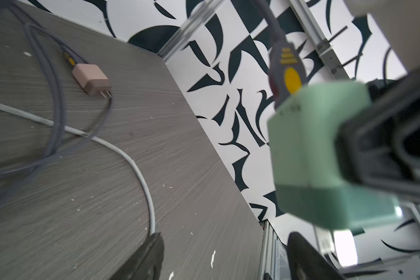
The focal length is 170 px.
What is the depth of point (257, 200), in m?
0.69
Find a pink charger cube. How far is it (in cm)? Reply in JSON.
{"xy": [91, 79], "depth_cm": 29.5}
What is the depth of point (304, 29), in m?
0.52
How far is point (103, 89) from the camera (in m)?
0.32
